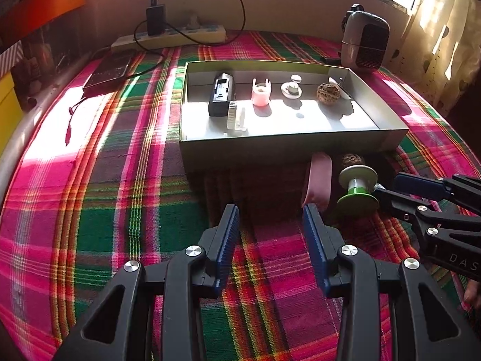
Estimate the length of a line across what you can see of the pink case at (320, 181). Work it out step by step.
Real size ≈ 1.9 cm
Endpoints: (307, 179), (331, 183)
Size in pixels = sqrt((331 - 307)^2 + (183 - 179)^2) = 24 px
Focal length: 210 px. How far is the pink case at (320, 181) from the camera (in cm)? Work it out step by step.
Distance = focal length * real size / size in pixels = 210 * 1.9 / 24 = 16.6 cm
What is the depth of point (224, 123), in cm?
21.4
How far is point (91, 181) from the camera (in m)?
0.140
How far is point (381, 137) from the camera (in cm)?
20.4
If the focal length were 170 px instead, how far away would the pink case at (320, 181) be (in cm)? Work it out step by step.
Distance = focal length * real size / size in pixels = 170 * 1.9 / 24 = 13.5 cm
